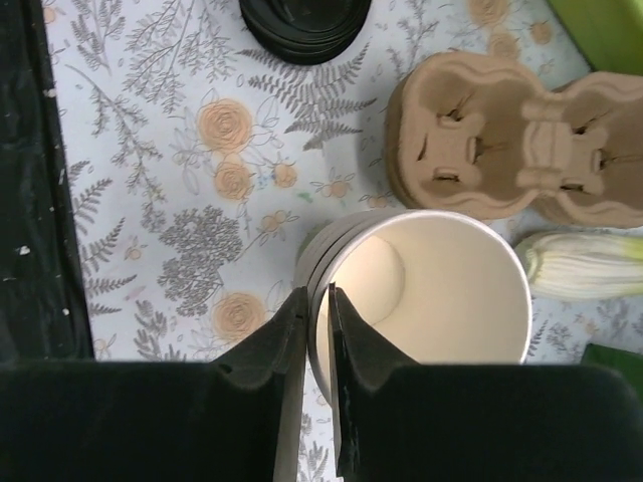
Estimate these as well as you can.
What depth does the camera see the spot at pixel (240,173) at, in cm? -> Close to 30.0 cm.
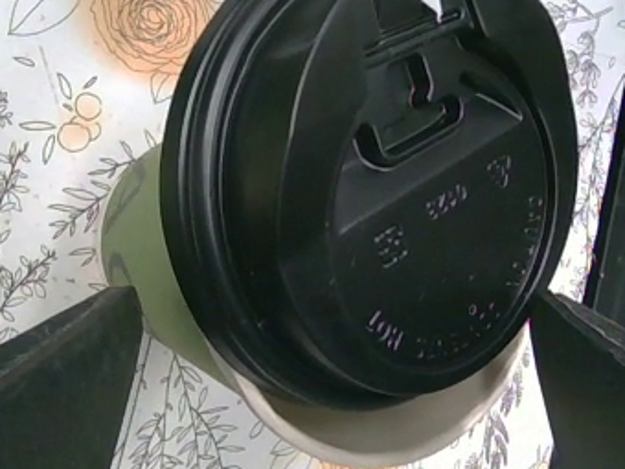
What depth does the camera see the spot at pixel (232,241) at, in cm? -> Close to 11.3 cm.
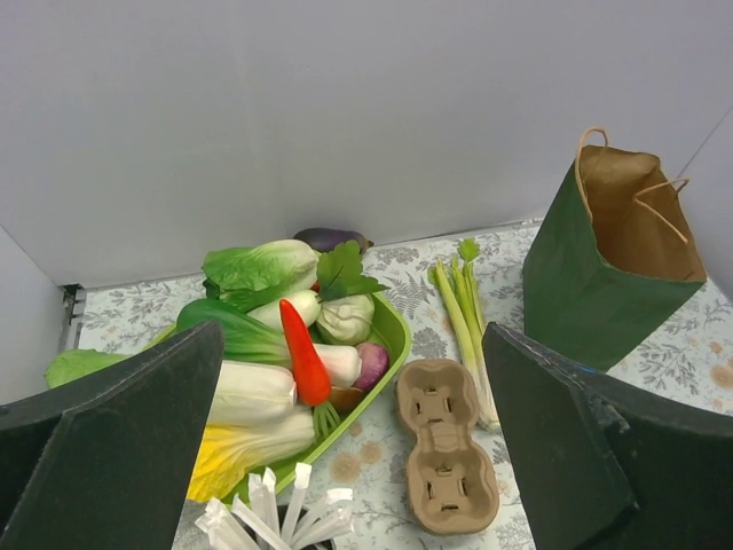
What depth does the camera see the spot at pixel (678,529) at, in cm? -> Close to 6.4 cm.
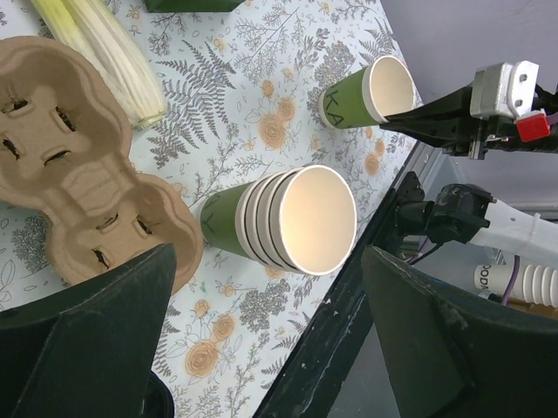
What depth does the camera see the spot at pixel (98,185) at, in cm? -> Close to 25.1 cm.
